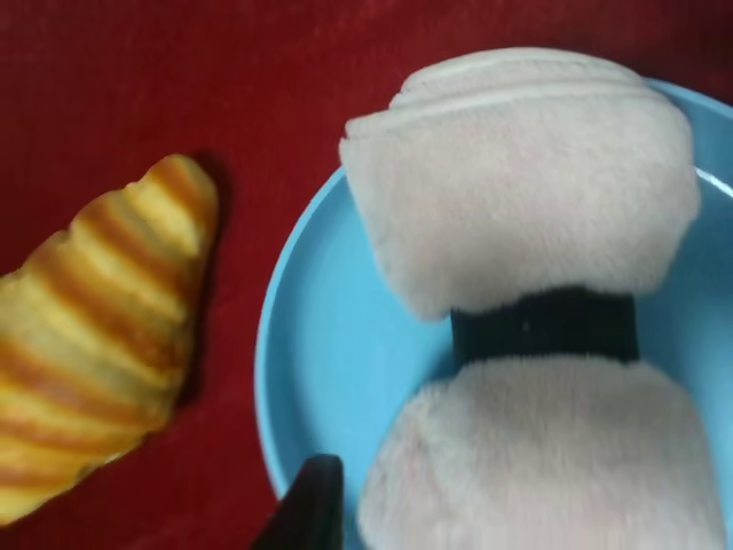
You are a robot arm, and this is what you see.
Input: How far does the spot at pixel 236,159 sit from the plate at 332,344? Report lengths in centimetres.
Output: 8.2
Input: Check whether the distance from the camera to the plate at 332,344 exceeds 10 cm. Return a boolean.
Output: true
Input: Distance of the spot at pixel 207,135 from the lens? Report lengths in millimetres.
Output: 267
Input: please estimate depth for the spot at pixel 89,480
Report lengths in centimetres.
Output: 24.9
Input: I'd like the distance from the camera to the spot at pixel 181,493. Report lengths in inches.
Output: 9.6
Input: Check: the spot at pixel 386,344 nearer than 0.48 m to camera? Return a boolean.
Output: true
